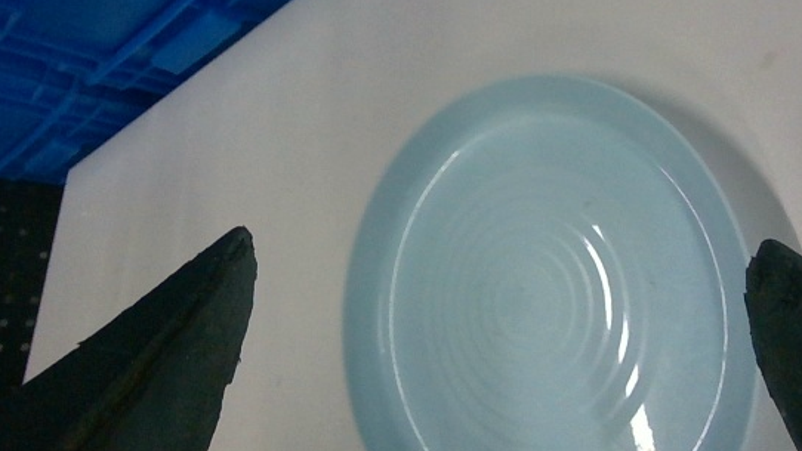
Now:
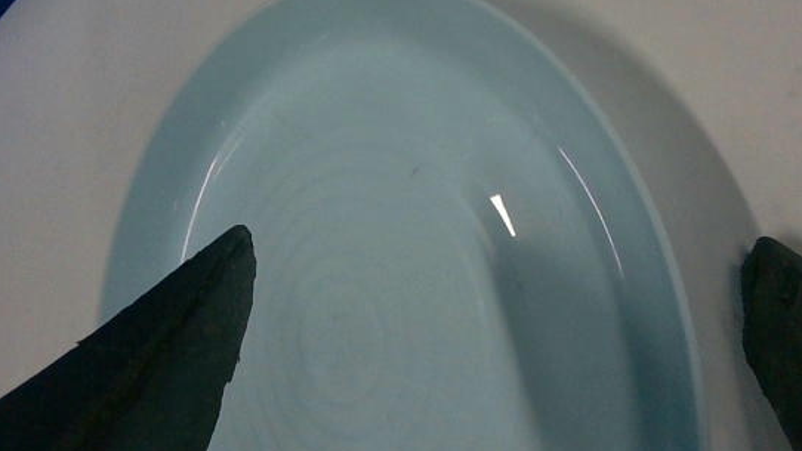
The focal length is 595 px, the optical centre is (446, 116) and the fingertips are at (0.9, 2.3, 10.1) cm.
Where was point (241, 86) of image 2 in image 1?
[464, 128]
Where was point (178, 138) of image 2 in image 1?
[415, 155]
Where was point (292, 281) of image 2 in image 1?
[490, 261]
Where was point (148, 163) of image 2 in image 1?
[394, 167]
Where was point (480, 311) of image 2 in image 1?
[625, 302]
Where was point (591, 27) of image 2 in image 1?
[718, 132]
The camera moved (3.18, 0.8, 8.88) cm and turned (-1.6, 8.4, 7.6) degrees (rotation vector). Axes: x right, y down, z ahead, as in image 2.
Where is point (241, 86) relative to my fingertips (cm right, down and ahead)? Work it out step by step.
Same point in image 1: (464, 128)
Lens distortion: small
Corrected for the turn = (464, 128) rotated by (1.6, -8.4, -7.6) degrees = (377, 115)
Parallax in x = 377 - 241 = 136 px
Pixels from centre = 377 - 446 = -69 px
Depth = (focal length · move right - pixels from centre · move ahead) / parallax = (595 · 3.18 - (-69) · 8.88) / 136 = (1892.1 - (-612.72)) / 136 = 2504.82 / 136 = 18.4 cm
Right of the camera = (x - centre x) · depth / focal length = (241 - 446) · 18.4 / 595 = -6.3 cm
Down from the camera = (y - centre y) · depth / focal length = (86 - 116) · 18.4 / 595 = -0.9 cm
Offset = (right, down, depth) - fingertips = (-6.3, -0.9, 18.4) - (0.9, 2.3, 10.1) = (-7.2, -3.2, 8.3) cm
Between the fingers? no
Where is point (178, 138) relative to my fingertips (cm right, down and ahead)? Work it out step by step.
Same point in image 1: (415, 155)
Lens distortion: small
Corrected for the turn = (415, 155) rotated by (1.6, -8.4, -7.6) degrees = (331, 149)
Parallax in x = 331 - 178 = 153 px
Pixels from centre = 331 - 446 = -115 px
Depth = (focal length · move right - pixels from centre · move ahead) / parallax = (595 · 3.18 - (-115) · 8.88) / 153 = (1892.1 - (-1021.2)) / 153 = 2913.3 / 153 = 19.0 cm
Right of the camera = (x - centre x) · depth / focal length = (178 - 446) · 19.0 / 595 = -8.6 cm
Down from the camera = (y - centre y) · depth / focal length = (138 - 116) · 19.0 / 595 = 0.7 cm
Offset = (right, down, depth) - fingertips = (-8.6, 0.7, 19.0) - (0.9, 2.3, 10.1) = (-9.5, -1.6, 8.9) cm
Between the fingers? no
